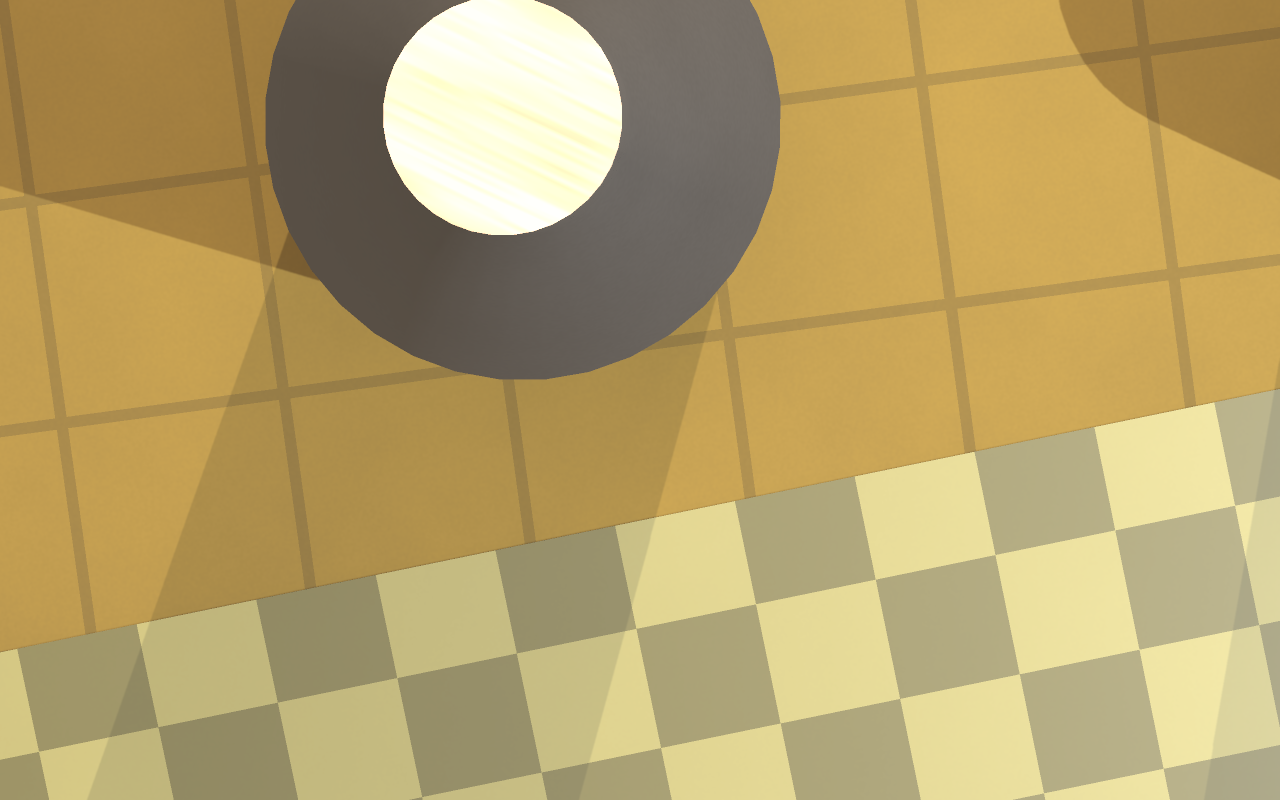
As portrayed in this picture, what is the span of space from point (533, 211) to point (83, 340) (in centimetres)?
31.5

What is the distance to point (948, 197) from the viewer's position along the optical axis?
0.969 m

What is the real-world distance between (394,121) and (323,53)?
98mm

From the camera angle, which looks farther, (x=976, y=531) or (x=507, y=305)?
(x=976, y=531)

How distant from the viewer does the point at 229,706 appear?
0.973 m

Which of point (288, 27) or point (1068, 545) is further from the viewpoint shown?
point (1068, 545)

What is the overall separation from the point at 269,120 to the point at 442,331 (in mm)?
41

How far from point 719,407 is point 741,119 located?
20.6 cm

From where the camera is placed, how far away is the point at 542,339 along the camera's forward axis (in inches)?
30.30

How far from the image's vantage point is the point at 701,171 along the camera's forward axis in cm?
75.8

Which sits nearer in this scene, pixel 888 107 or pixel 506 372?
pixel 506 372

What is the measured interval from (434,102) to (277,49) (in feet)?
0.386

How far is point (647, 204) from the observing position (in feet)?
2.447

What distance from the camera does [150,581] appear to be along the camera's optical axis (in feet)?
3.191

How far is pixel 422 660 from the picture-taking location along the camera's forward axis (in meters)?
0.973

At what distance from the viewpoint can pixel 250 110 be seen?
38.14 inches

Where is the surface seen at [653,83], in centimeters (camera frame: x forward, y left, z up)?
(74.1, -0.2, 4.4)

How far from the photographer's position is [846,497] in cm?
97.1

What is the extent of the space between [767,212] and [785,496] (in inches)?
2.04

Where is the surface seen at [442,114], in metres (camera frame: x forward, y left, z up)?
(0.668, 0.025, 0.036)

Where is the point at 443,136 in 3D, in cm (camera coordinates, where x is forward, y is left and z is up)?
(66.8, 2.5, 3.3)
